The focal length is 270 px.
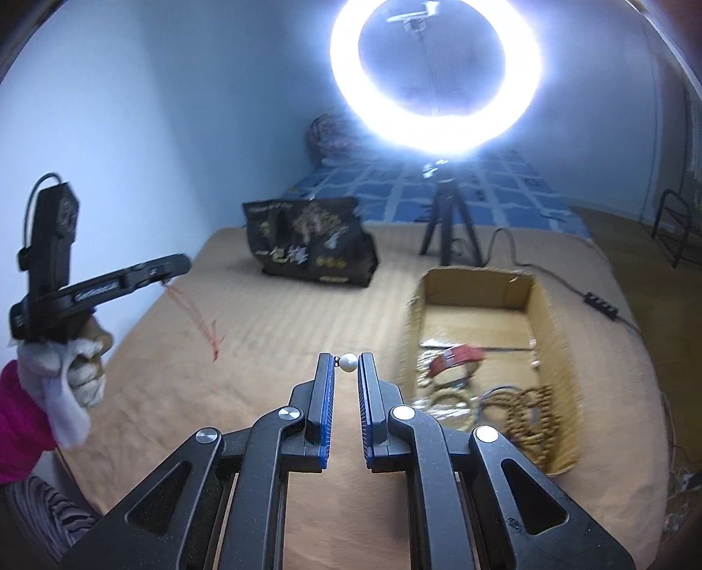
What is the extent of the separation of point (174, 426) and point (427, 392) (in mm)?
335

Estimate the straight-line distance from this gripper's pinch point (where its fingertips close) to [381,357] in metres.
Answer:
0.210

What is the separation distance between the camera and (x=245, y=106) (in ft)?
2.295

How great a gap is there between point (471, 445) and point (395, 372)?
25.1 centimetres

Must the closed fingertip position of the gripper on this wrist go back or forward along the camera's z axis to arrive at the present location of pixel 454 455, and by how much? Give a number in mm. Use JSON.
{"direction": "back", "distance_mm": 66}

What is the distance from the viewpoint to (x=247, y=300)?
46.9cm

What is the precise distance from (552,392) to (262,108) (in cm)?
108.2

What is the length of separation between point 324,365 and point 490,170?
1051 mm

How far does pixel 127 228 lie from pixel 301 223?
1.355 feet

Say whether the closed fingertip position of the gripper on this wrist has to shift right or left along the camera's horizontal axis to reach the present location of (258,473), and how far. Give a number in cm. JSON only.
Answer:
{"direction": "left", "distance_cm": 2.3}

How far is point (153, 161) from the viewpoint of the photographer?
466 mm

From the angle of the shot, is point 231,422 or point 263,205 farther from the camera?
point 263,205

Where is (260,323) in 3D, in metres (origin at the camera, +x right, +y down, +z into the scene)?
(-0.136, 0.051, 0.416)

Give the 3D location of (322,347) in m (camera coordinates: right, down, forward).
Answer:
(-0.032, 0.075, 0.358)

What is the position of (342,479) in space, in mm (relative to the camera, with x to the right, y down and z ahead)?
(-3, 186, 220)

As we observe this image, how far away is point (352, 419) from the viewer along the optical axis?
0.271m

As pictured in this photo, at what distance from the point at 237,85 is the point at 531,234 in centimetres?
94.7

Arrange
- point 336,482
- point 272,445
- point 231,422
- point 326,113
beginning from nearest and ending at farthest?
point 272,445 < point 336,482 < point 231,422 < point 326,113

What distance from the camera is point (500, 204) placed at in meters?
0.626

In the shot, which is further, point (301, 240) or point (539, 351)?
point (301, 240)

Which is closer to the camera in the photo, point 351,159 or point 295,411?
point 295,411

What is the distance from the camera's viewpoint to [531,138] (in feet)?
3.519

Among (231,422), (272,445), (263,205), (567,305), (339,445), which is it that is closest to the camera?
(272,445)

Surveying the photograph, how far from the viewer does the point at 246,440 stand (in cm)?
7.0

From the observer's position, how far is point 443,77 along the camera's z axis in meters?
0.232

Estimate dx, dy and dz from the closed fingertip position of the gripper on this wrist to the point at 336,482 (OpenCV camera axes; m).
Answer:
(-0.010, 0.152, 0.090)

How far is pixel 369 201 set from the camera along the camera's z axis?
2.412 feet
